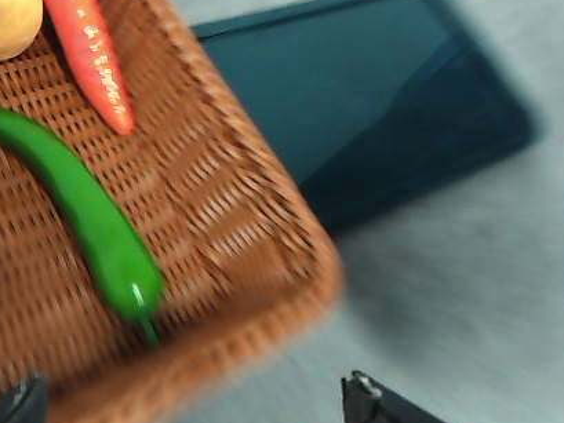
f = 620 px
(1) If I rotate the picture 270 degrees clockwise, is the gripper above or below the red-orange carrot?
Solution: Above
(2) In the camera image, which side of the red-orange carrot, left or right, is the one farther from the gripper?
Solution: Left
